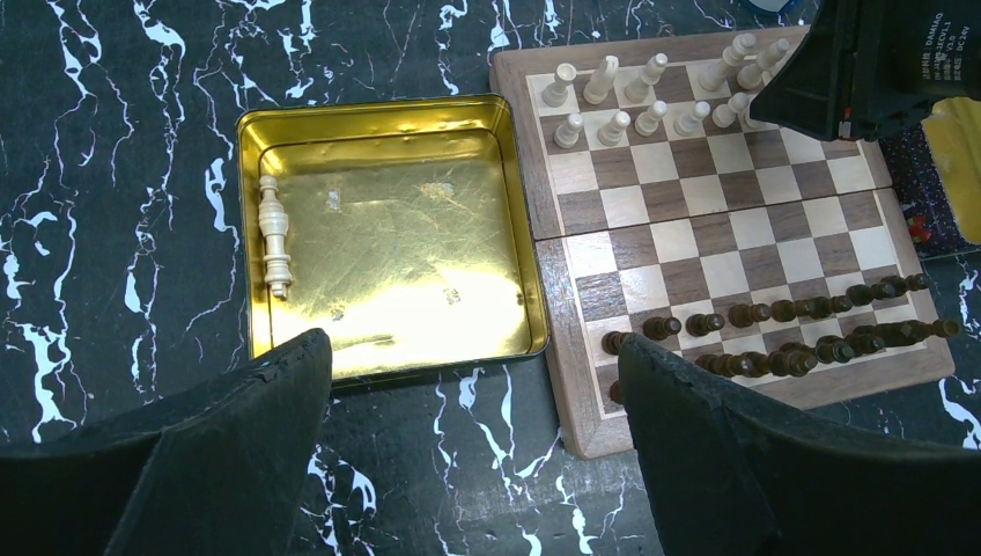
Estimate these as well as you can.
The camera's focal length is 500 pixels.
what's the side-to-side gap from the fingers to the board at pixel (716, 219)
Something like 16.9cm right.

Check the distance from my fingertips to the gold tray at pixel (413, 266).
Roughly 19.9cm.

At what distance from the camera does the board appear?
35.3cm.

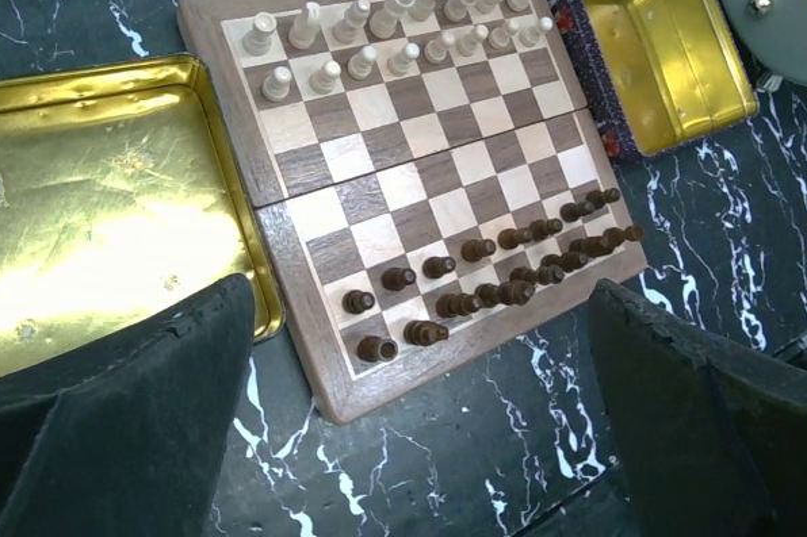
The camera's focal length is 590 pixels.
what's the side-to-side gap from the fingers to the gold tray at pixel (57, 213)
Something like 20.9cm left.

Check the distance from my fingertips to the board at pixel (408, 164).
Roughly 26.4cm.

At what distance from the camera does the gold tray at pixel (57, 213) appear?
33.1cm.

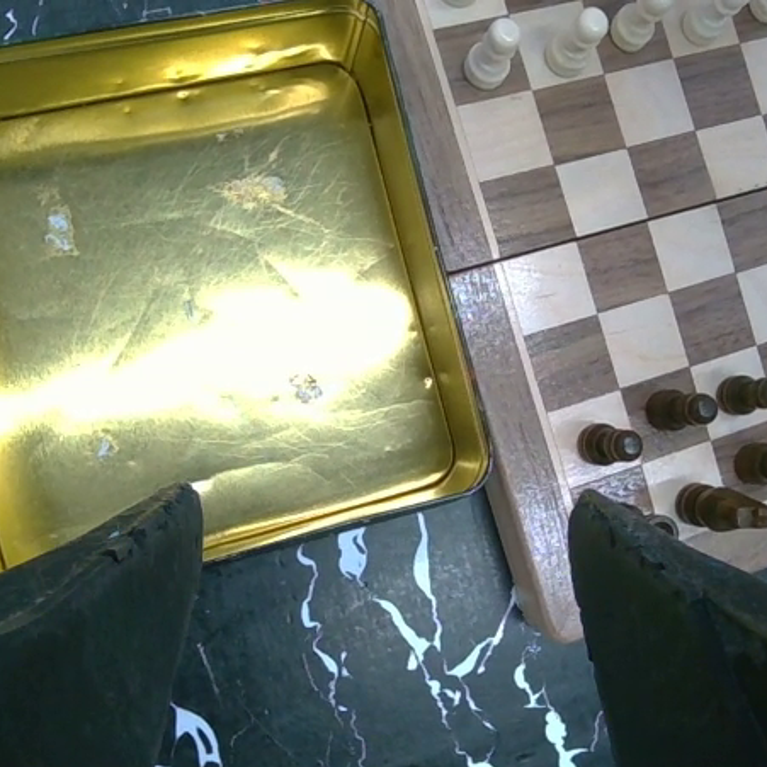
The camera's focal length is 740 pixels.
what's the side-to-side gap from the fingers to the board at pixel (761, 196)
Something like 14.7cm right.

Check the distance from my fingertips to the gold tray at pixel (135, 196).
Roughly 18.0cm.

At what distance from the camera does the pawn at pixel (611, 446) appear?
25.5cm.

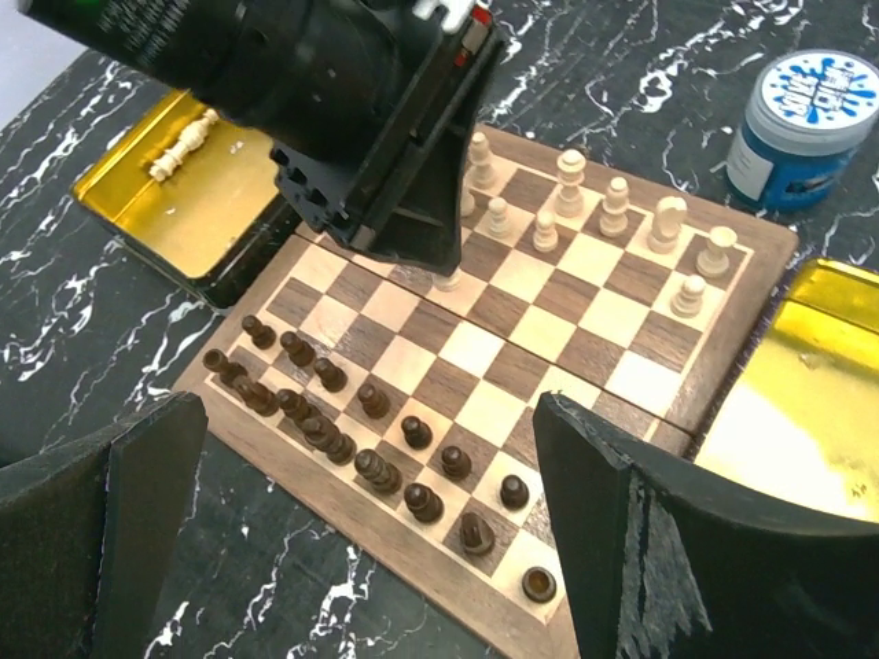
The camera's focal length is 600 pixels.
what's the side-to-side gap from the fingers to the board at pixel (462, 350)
Something like 4.9cm right.

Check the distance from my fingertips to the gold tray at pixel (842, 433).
Roughly 29.2cm.

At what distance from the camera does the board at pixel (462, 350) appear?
35.8cm.

